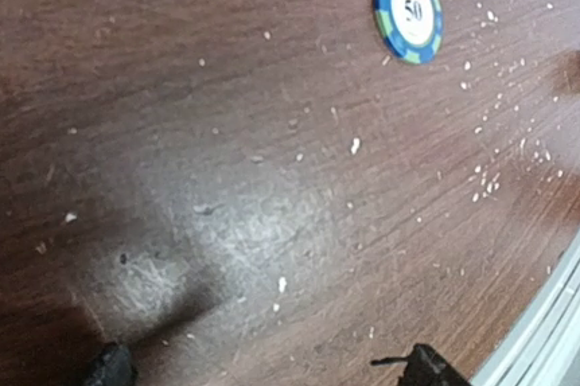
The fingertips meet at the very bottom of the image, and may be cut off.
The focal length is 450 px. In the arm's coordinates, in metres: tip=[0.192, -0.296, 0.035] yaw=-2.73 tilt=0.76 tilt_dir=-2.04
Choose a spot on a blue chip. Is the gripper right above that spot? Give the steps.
Blue chip: at (408, 14)
Spot straight below the gripper: (208, 331)
Offset right in the image ≈ 0.079 m
Offset up in the image ≈ 0.100 m
Image right, in the arm's axes = (cos(yaw), sin(yaw)) = (cos(-2.73), sin(-2.73)) = (-0.916, -0.400)
Image up, in the arm's axes = (-sin(yaw), cos(yaw)) = (0.400, -0.916)
Move = offset right × image right + offset up × image up = 0.079 × (-0.916, -0.400) + 0.100 × (0.400, -0.916) = (-0.032, -0.123) m
Target = tip + move = (0.192, -0.296) + (-0.032, -0.123) = (0.160, -0.419) m
Distance to move = √((-0.032)² + (-0.123)²) = 0.127 m
Lined up (within 0.02 m)? 0.127 ≥ 0.02, so no
